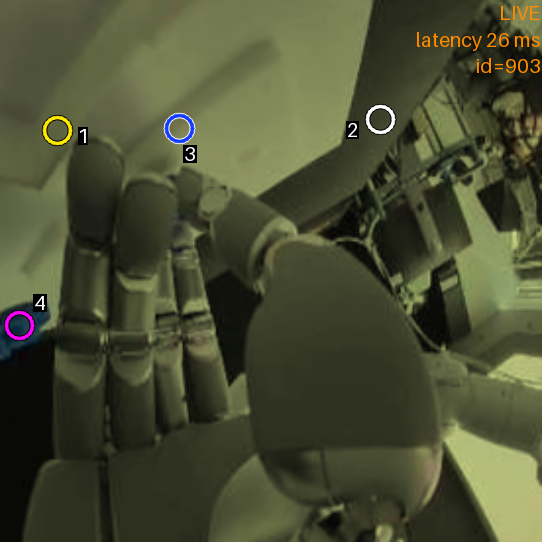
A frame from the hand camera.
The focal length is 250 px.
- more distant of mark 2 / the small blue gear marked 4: Mark 2.
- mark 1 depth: 5.6 cm.
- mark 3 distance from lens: 9.5 cm.
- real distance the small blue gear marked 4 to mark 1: 18.0 cm.
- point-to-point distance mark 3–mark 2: 22.6 cm.
